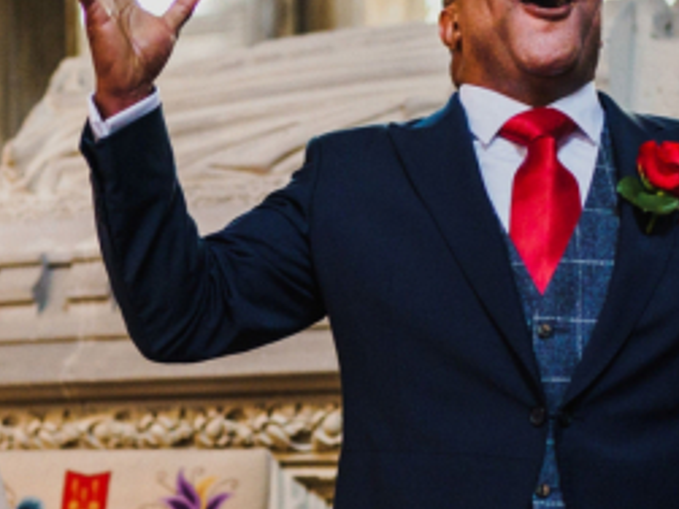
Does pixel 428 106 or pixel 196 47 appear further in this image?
pixel 196 47

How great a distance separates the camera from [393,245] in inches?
62.8

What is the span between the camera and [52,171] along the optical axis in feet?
13.0

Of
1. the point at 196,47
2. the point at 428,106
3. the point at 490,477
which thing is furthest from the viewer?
the point at 196,47

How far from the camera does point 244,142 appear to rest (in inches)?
149

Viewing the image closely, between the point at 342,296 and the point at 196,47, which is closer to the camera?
the point at 342,296

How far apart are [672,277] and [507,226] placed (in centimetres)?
17

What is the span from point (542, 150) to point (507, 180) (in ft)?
0.16

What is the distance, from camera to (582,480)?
1.47 m

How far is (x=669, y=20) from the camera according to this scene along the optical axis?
3.64 metres

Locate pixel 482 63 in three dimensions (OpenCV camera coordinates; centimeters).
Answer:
(15, -20, 171)

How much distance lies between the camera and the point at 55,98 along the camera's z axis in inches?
172

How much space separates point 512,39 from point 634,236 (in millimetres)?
243

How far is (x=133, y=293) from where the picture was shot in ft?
4.93

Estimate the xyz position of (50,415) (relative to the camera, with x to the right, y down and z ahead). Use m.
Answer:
(-0.60, 0.33, 3.23)

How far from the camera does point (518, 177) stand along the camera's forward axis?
1.63 m

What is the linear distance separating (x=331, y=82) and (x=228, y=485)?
1.50m

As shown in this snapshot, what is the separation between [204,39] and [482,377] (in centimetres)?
398

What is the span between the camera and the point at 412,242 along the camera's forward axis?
1593 mm

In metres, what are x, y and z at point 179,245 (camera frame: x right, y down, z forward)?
(-0.15, -0.01, 1.52)

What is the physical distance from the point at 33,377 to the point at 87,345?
5.1 inches

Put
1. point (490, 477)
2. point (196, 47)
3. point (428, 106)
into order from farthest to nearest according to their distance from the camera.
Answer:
point (196, 47) → point (428, 106) → point (490, 477)

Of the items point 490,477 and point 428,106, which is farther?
point 428,106
